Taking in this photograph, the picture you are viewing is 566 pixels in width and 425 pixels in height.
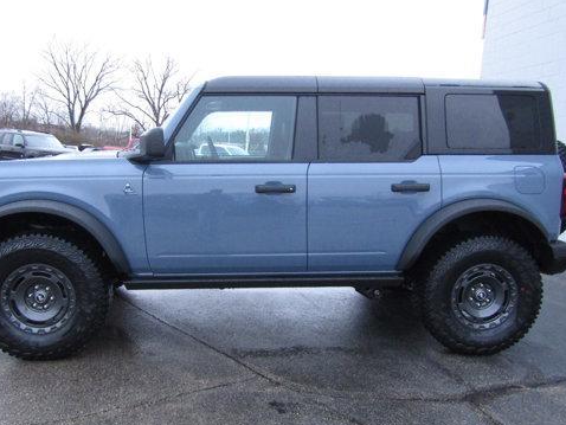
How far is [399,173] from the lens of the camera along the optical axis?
3.47m

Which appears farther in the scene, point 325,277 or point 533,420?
point 325,277

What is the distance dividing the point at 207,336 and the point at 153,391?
0.92 m

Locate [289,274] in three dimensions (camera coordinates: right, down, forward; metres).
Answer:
(0.05, 0.46, 3.53)

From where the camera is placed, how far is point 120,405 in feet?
8.98

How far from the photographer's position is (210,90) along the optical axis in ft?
11.3

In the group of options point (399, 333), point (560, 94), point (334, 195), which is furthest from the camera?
point (560, 94)

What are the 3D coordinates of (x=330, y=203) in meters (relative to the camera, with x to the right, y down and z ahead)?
(0.34, -0.07, 3.41)

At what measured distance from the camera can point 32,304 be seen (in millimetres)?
3316

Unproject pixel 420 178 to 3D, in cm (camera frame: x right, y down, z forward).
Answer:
(100, -25, 348)

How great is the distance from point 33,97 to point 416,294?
6186 cm

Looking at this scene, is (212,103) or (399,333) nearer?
(212,103)

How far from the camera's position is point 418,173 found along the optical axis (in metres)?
3.49

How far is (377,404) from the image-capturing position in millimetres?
2909

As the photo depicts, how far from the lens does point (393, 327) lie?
4.26 meters

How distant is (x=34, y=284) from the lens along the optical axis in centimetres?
331

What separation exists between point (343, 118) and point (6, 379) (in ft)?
9.66

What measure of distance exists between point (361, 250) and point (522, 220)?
1.25 meters

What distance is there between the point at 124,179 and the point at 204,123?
70 centimetres

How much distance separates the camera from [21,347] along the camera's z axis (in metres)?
3.19

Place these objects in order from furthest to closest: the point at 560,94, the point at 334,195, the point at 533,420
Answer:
the point at 560,94, the point at 334,195, the point at 533,420

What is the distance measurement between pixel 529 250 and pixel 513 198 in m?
0.54

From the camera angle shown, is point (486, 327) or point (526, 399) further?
point (486, 327)
